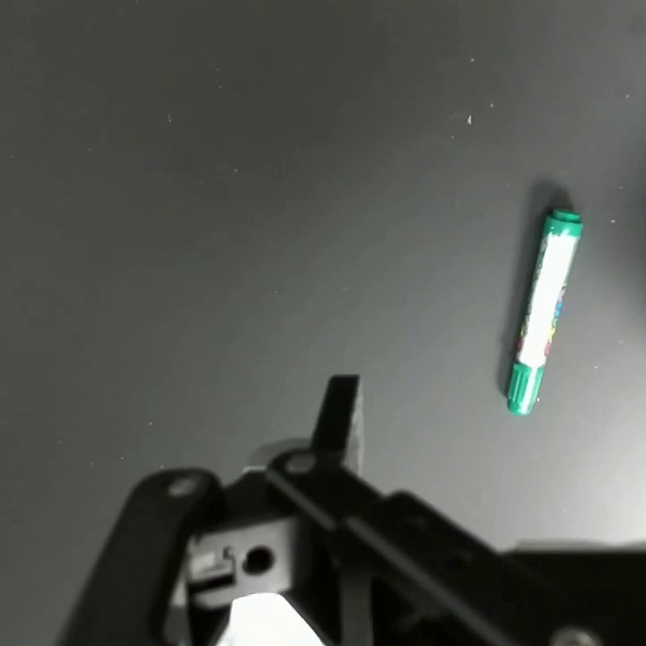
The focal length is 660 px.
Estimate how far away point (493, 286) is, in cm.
37.0
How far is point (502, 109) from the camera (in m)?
0.34
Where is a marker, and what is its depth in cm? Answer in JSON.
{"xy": [545, 301], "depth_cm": 35.3}
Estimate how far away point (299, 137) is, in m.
0.35
